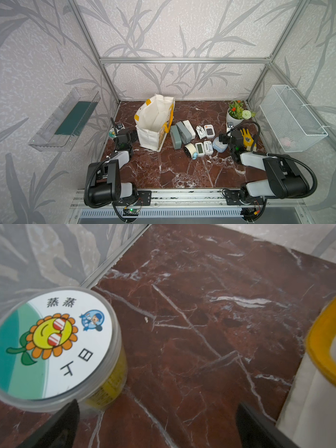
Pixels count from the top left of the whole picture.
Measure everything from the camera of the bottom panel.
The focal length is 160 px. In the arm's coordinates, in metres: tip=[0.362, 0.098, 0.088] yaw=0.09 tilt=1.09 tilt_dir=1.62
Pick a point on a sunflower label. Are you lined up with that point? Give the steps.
Sunflower label: pixel (50, 345)
Where the gripper would land if it went straight down: (151, 422)
Error right in the image ≈ -0.069 m
Error up in the image ≈ 0.033 m
Image right, in the arm's axes = (cos(yaw), sin(yaw)) = (cos(0.09), sin(0.09)) = (0.996, 0.090)
Image up, in the arm's axes = (-sin(yaw), cos(yaw)) = (-0.090, 0.996)
Move = error right × image right + error up × image up = -0.069 × (0.996, 0.090) + 0.033 × (-0.090, 0.996) = (-0.072, 0.027) m
Goal = tip + move = (0.362, 0.098) + (-0.072, 0.027) = (0.290, 0.125) m
Length of the move = √((-0.072)² + 0.027²) = 0.077 m
Lined up (within 0.02 m)? 0.077 ≥ 0.02, so no
